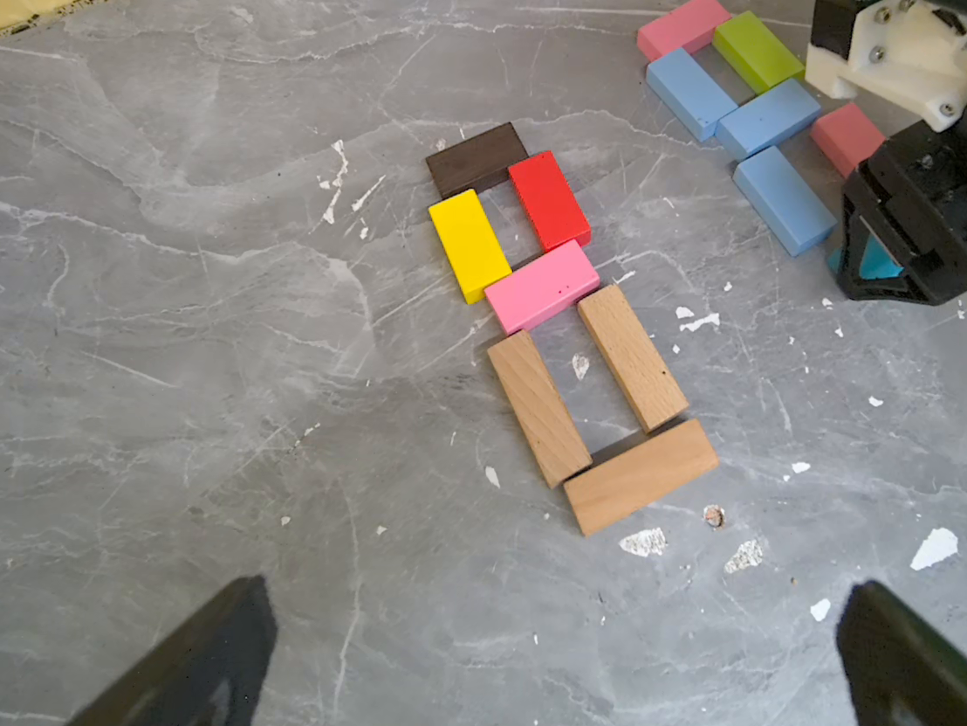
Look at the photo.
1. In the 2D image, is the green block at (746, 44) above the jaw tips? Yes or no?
Yes.
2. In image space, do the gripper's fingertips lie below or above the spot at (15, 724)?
The gripper's fingertips appear above the spot at (15, 724) in the image.
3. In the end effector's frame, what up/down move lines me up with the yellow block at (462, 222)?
Move 4.1 cm down.
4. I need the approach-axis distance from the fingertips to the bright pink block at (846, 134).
I'd say 29.4 cm.
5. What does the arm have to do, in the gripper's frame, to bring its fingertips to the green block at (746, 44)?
You'd move 13.2 cm right, 4.3 cm up and 34.5 cm forward.
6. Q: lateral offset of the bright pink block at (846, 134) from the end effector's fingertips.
18.4 cm right, more or less.
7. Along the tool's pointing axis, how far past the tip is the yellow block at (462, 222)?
Around 26.1 cm forward.
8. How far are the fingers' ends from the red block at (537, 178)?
It measures 28.2 cm.
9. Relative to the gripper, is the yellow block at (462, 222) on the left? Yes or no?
Yes.
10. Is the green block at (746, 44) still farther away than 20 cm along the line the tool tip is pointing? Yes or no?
Yes.
